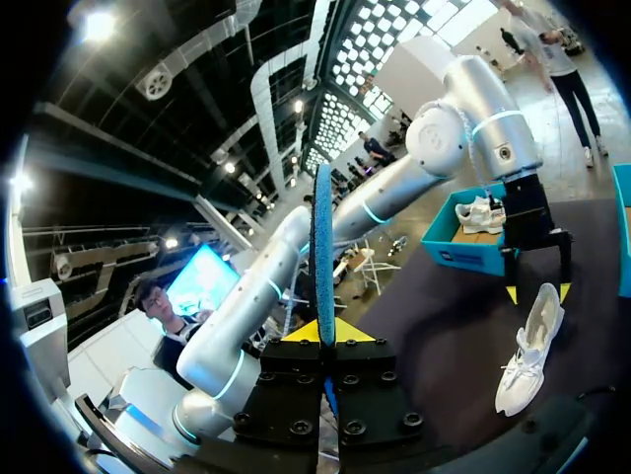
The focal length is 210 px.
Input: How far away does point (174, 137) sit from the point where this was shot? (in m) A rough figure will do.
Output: 3.6
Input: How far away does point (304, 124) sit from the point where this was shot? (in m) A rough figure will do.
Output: 7.4
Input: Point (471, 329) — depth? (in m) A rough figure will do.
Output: 0.5
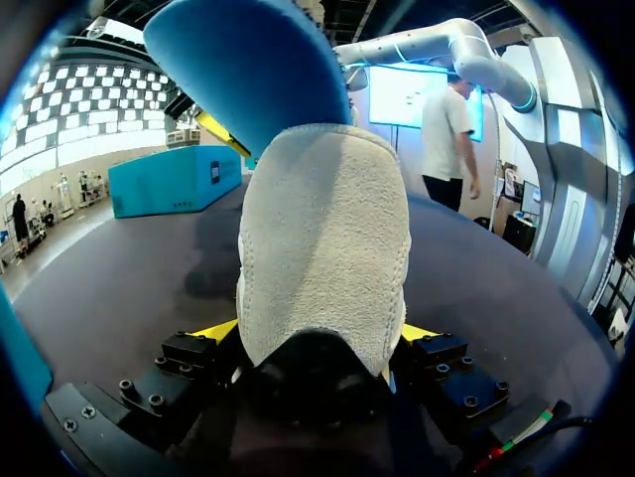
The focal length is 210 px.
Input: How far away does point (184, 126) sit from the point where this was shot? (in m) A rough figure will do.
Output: 3.8
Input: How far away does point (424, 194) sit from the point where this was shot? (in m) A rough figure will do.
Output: 2.2
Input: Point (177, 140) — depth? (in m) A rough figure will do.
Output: 3.2
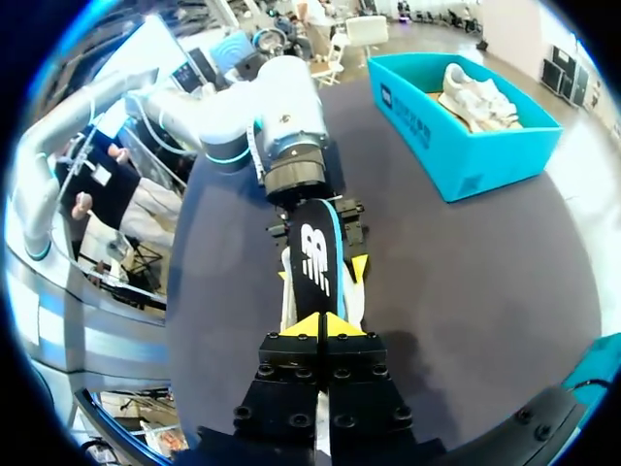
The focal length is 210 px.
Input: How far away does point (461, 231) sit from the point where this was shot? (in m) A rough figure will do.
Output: 0.3
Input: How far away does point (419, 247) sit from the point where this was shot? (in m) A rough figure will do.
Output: 0.3
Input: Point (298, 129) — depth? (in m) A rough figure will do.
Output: 0.2
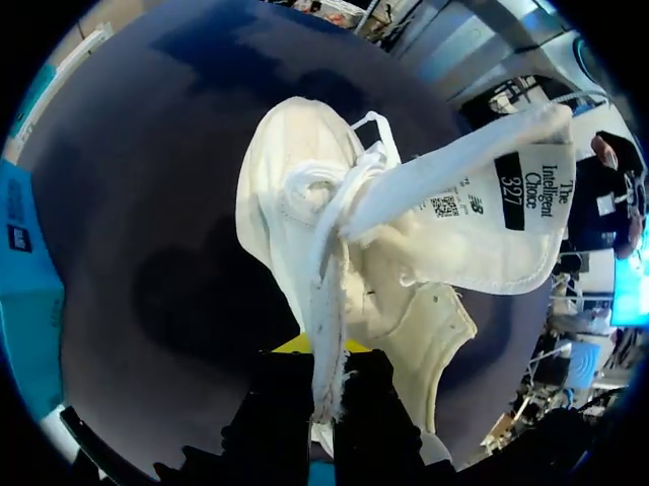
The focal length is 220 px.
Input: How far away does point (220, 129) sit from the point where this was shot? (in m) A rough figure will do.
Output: 0.2
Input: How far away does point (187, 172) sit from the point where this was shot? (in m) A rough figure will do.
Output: 0.2
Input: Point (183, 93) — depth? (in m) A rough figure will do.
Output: 0.2
